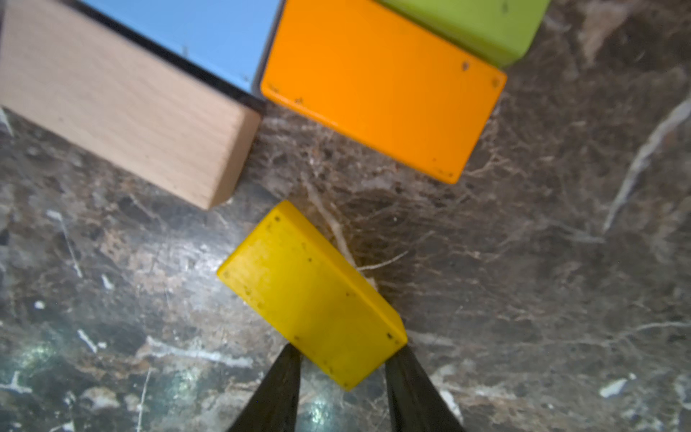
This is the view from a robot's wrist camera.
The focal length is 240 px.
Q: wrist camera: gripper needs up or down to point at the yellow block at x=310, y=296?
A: Up.
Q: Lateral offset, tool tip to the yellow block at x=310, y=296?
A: Left by 11 mm.
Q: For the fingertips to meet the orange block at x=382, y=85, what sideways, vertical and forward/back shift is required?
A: Right by 9 mm / up by 88 mm / forward by 6 mm.
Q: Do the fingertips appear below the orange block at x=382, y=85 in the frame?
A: Yes.
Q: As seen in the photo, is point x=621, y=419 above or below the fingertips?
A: Below.
